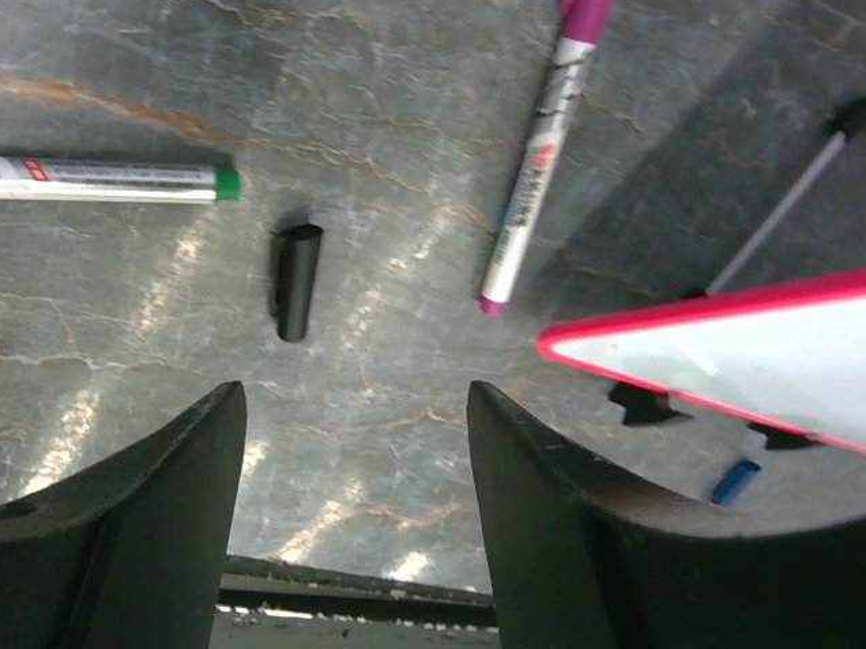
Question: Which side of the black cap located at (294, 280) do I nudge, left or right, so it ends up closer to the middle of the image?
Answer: left

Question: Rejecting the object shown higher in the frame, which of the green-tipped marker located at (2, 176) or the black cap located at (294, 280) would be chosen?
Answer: the black cap

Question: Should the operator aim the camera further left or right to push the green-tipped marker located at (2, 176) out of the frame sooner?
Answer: right

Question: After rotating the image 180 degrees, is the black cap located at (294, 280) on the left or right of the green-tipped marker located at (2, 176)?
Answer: left

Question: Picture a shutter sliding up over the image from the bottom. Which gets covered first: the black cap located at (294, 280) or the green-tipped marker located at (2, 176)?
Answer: the black cap

